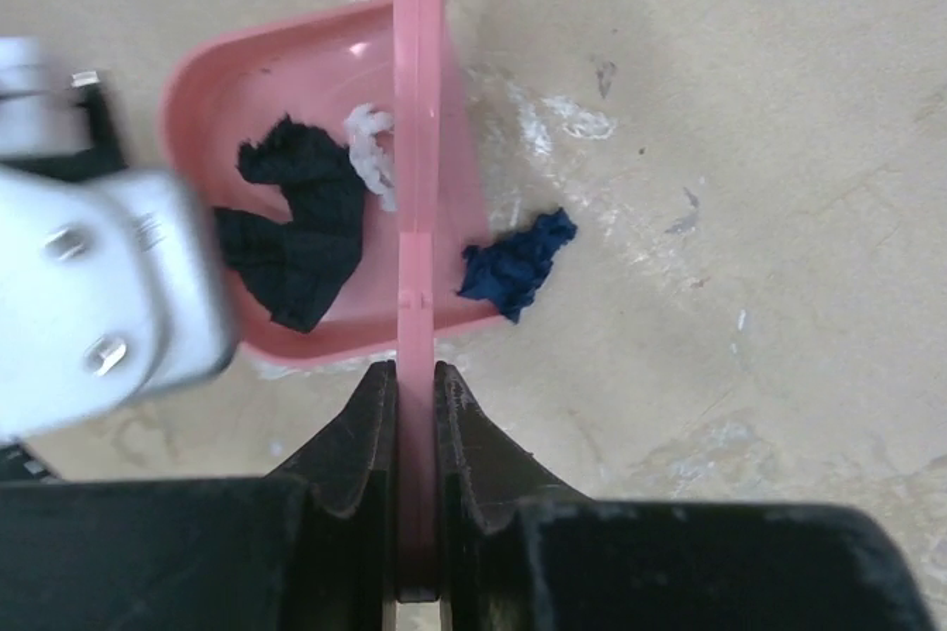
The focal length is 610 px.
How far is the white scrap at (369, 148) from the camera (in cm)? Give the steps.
Actual size ≈ 3.9 cm
Edges: (367, 103), (371, 192)
Size in pixels = √((371 - 367)² + (192 - 103)²) = 89 px
Depth = focal length · actual size / size in pixels = 610 · 3.9 / 89 = 26.7 cm
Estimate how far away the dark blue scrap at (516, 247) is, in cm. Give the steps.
Actual size ≈ 4.6 cm
Edges: (483, 300), (537, 215)
Size in pixels = √((537 - 483)² + (300 - 215)²) = 101 px
Depth = focal length · actual size / size in pixels = 610 · 4.6 / 101 = 27.8 cm
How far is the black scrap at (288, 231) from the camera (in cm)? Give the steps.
Actual size ≈ 7.5 cm
Edges: (259, 300), (329, 135)
Size in pixels = √((329 - 259)² + (300 - 135)²) = 179 px
Depth = focal length · actual size / size in pixels = 610 · 7.5 / 179 = 25.6 cm
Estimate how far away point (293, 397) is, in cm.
31.0
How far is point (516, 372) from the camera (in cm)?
29.5
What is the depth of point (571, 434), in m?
0.301
